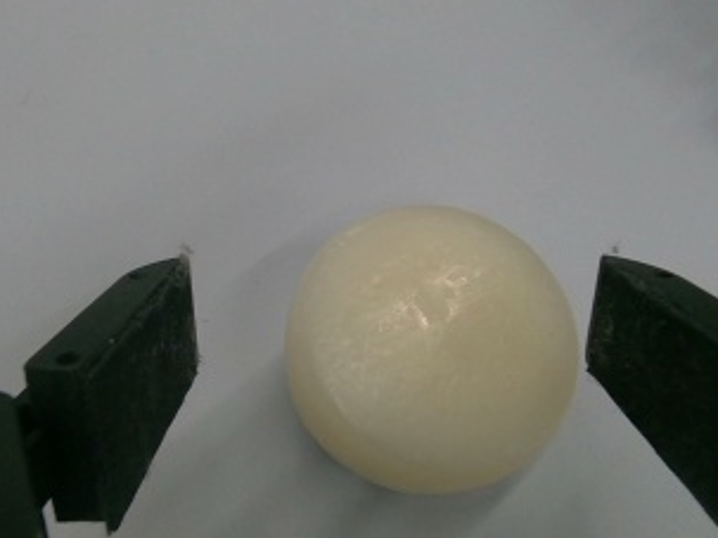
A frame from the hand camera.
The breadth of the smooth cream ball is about 58 mm.
